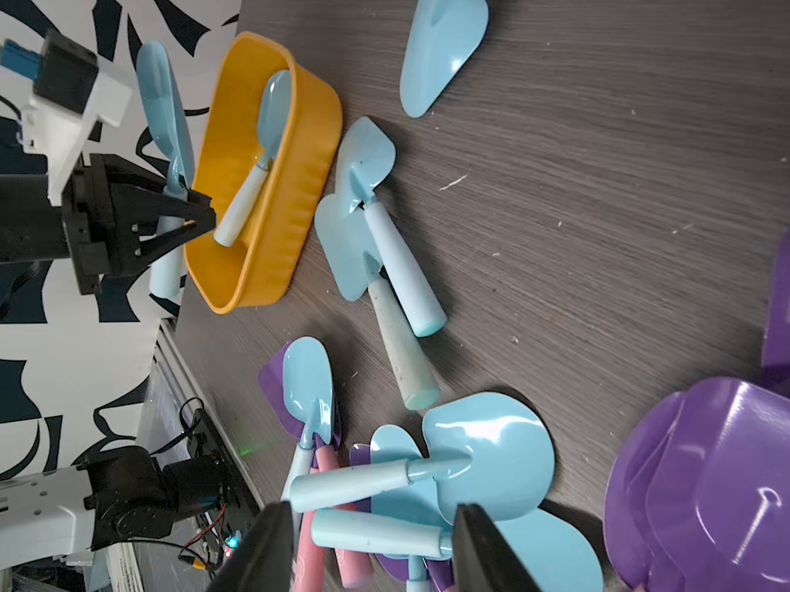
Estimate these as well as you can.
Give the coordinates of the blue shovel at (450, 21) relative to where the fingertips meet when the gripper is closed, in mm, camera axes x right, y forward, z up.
(46, 167, 217)
